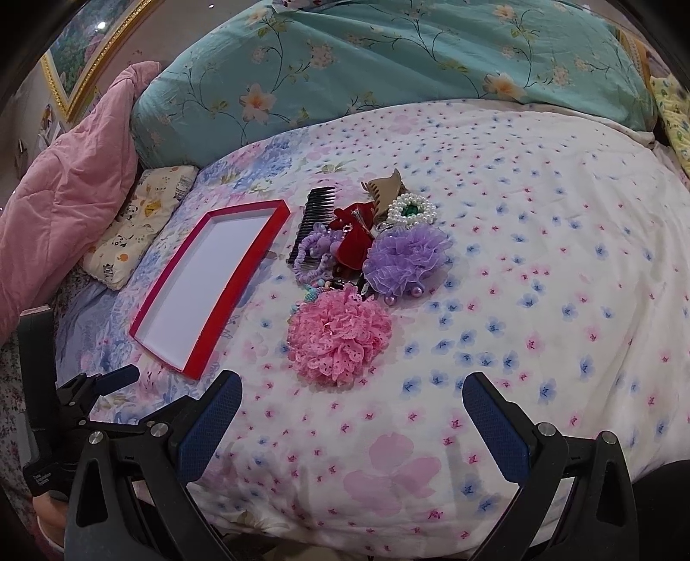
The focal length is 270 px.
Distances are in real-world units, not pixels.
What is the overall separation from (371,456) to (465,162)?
390mm

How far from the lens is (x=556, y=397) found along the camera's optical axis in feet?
0.42

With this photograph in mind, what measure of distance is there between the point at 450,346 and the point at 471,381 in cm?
8.9

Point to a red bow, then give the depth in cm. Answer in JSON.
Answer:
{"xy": [355, 237], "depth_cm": 29.2}

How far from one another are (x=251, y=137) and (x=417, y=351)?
0.67m

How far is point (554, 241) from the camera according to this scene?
20.1cm

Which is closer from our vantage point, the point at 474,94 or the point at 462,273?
the point at 462,273

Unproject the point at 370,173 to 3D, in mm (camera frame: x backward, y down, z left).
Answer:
(-422, -211, -35)

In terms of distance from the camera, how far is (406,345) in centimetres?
20.9

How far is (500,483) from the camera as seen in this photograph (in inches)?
4.59

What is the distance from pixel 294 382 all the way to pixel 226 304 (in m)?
0.14

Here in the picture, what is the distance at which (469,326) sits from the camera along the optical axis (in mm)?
193

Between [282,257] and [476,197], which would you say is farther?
[282,257]

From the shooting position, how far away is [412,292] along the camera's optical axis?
0.761ft

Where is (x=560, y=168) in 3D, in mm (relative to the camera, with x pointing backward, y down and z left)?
(-251, -178, -294)

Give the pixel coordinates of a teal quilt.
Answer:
(388, 64)

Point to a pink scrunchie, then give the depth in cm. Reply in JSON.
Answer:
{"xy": [339, 340], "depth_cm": 20.2}

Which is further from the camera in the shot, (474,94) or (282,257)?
(474,94)

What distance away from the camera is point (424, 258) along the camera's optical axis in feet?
0.72

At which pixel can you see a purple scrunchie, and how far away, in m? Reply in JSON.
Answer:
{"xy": [405, 258], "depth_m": 0.229}

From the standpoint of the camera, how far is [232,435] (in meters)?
0.23
